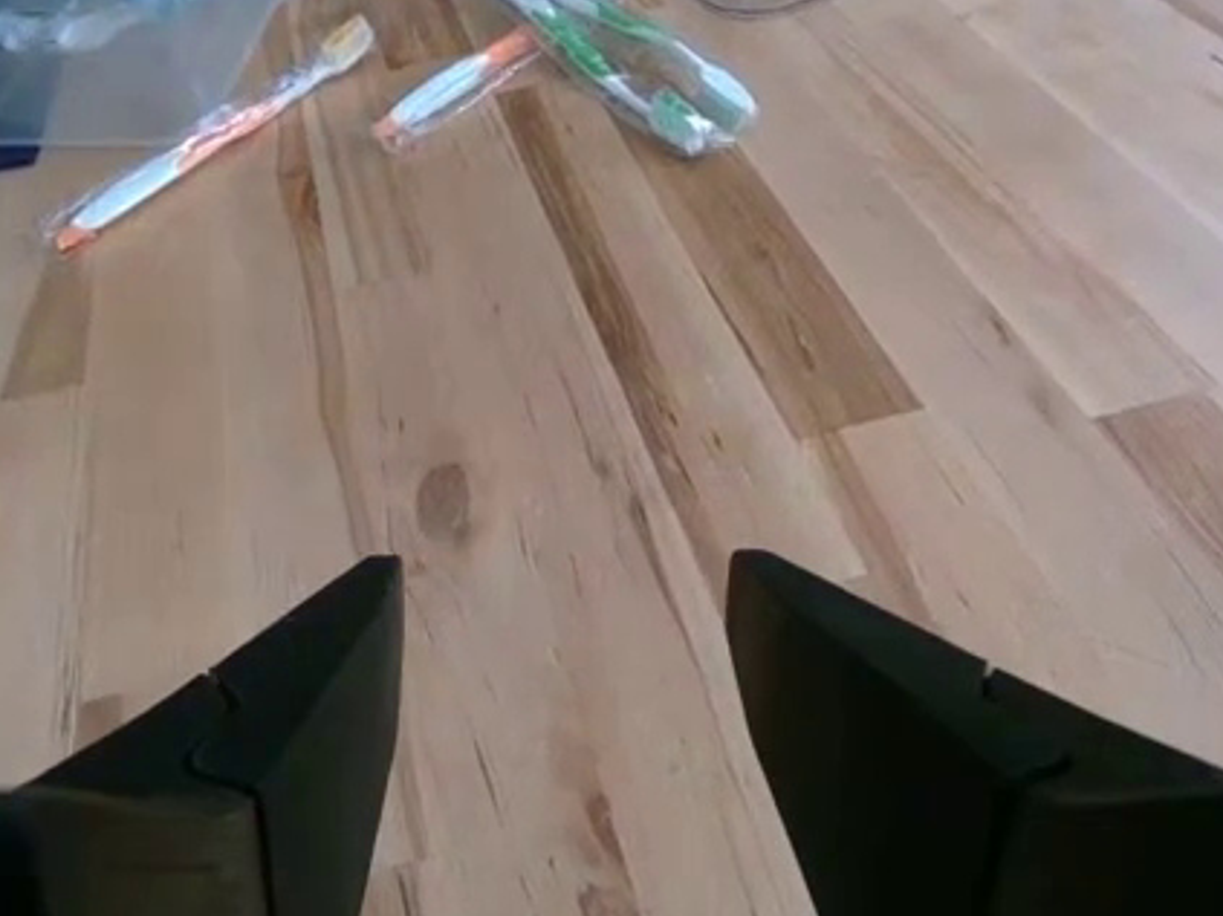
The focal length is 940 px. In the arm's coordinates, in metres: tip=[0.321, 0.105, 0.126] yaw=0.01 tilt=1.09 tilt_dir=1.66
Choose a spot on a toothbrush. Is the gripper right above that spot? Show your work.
Toothbrush: pixel (79, 223)
Going straight down, the gripper lands at: (640, 904)
Offset right in the image ≈ -0.204 m
Offset up in the image ≈ 0.264 m
Image right, in the arm's axes = (cos(yaw), sin(yaw)) = (cos(0.01), sin(0.01)) = (1.000, 0.010)
Image up, in the arm's axes = (-sin(yaw), cos(yaw)) = (-0.010, 1.000)
Move = offset right × image right + offset up × image up = -0.204 × (1.000, 0.010) + 0.264 × (-0.010, 1.000) = (-0.207, 0.262) m
Target = tip + move = (0.321, 0.105) + (-0.207, 0.262) = (0.114, 0.367) m
Distance to move = √((-0.207)² + 0.262²) = 0.334 m
Lined up (within 0.02 m)? 0.334 ≥ 0.02, so no
